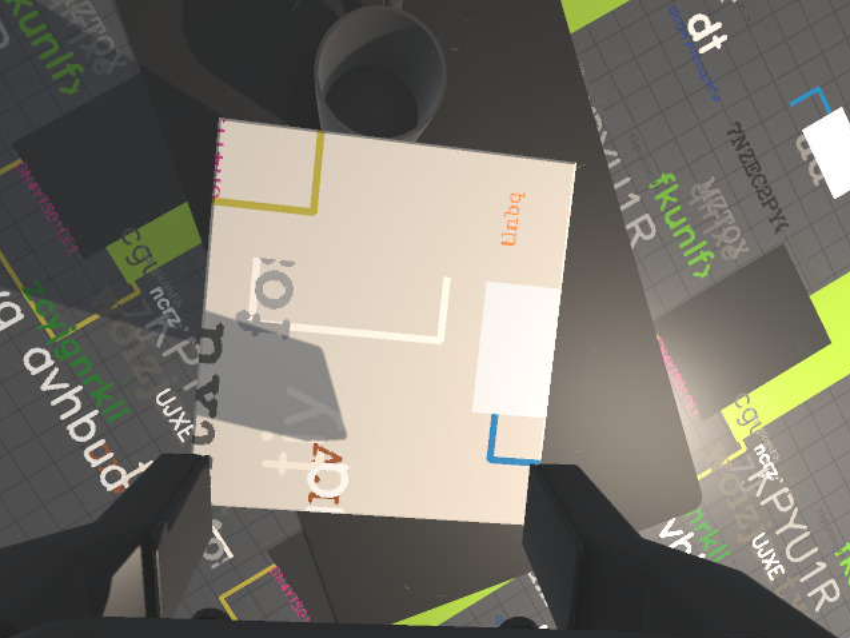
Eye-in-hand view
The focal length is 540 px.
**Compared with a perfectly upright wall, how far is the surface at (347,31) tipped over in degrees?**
1

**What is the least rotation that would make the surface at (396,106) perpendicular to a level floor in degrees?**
90

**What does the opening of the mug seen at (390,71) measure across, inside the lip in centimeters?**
6.7

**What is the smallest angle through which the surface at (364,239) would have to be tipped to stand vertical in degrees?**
90

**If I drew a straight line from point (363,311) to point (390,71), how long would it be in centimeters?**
27.5

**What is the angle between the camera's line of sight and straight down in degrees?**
11

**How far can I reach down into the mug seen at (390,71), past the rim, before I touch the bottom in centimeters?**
7.0

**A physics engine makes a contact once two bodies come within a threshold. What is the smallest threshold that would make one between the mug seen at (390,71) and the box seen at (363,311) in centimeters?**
4.1

